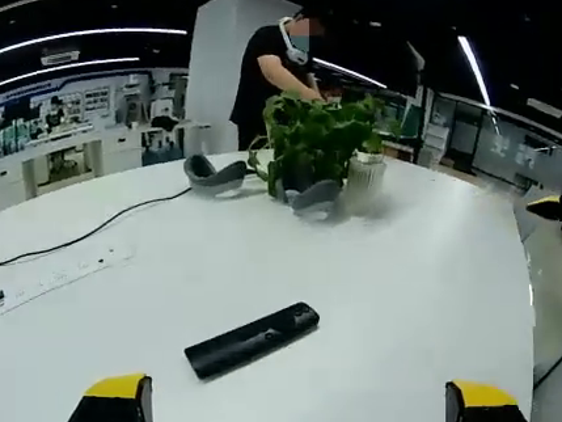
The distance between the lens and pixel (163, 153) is 111.3 in.
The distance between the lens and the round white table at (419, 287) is 14.4 in.
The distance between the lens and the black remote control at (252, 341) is 9.8 in.
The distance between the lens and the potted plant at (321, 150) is 23.8 in.
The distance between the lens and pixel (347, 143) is 23.7 in.
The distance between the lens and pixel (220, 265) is 15.4 in.
